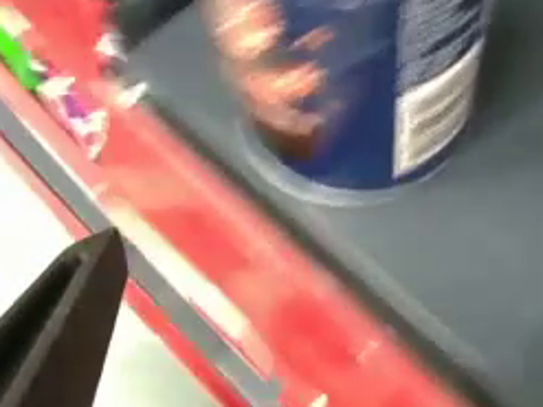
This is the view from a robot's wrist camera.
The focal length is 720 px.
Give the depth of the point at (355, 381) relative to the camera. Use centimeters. 18.4 centimeters
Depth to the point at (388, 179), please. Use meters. 0.184 meters
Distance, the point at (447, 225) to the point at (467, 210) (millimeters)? 7 millimeters
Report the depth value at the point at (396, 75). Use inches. 5.8 inches
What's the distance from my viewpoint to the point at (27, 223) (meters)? 1.163 meters
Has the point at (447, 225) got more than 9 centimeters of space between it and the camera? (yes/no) yes
